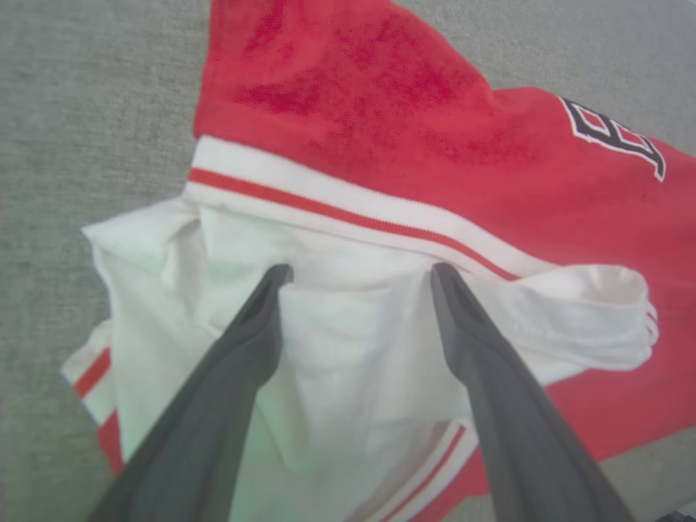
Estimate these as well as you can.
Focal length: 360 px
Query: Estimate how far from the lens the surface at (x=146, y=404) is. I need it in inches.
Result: 3.7 inches.
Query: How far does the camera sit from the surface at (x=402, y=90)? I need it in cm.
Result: 12.9 centimeters.
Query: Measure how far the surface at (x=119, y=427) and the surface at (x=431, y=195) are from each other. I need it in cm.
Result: 11.8 centimeters.
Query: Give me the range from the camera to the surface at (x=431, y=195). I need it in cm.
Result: 13.2 centimeters.
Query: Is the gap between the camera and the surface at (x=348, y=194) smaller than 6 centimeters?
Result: No.
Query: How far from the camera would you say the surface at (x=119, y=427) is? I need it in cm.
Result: 9.3 centimeters.
